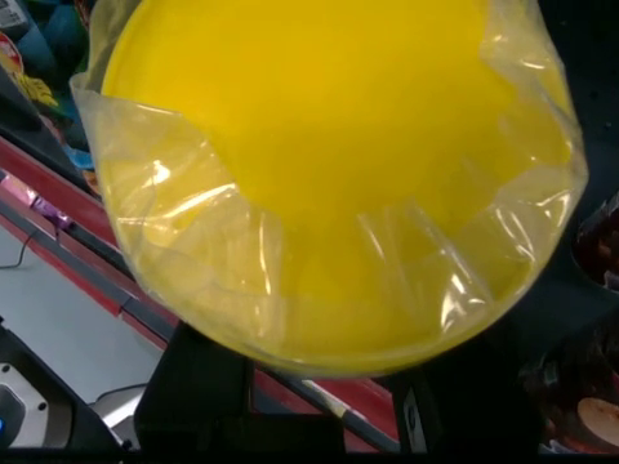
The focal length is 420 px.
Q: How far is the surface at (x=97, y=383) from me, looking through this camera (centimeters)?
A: Around 115 centimeters.
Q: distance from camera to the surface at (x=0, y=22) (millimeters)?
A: Around 213 millimeters.
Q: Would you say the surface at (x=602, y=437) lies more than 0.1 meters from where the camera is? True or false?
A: True.
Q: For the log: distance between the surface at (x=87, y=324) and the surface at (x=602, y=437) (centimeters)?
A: Around 130 centimeters.
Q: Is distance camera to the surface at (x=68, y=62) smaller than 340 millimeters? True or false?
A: True.
